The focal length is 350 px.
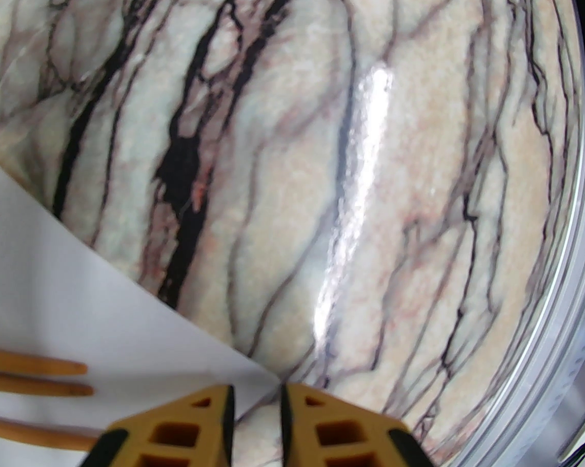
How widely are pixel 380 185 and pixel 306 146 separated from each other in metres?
0.02

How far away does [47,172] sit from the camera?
0.07 meters

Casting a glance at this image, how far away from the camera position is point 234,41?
0.07 meters

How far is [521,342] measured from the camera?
133 millimetres

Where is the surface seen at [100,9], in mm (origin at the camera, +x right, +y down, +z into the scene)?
(-48, -59, 63)

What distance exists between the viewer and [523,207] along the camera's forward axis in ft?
0.36

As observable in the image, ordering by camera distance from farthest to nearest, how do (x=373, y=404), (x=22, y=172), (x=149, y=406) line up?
1. (x=373, y=404)
2. (x=149, y=406)
3. (x=22, y=172)

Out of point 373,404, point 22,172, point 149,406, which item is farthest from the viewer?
point 373,404

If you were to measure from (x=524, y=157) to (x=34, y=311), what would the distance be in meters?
0.18

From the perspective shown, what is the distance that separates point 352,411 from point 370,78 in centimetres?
8.5

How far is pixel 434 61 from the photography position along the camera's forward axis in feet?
0.29

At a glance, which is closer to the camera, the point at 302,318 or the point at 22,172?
the point at 22,172

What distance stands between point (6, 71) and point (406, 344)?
15.4cm

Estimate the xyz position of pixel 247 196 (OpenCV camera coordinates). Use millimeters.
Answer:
(-11, -9, 85)

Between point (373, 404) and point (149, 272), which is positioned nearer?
point (149, 272)

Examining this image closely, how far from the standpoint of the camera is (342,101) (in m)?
0.08

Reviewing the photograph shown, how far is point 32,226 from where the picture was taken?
0.07m

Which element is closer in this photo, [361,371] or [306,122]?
[306,122]

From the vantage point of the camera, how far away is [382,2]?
7.9cm

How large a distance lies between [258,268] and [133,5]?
0.258 ft

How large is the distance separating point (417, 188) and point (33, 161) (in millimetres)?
108

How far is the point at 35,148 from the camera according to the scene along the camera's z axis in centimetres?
6.8

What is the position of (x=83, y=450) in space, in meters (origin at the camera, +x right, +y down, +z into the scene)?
(-0.076, 0.084, 0.090)
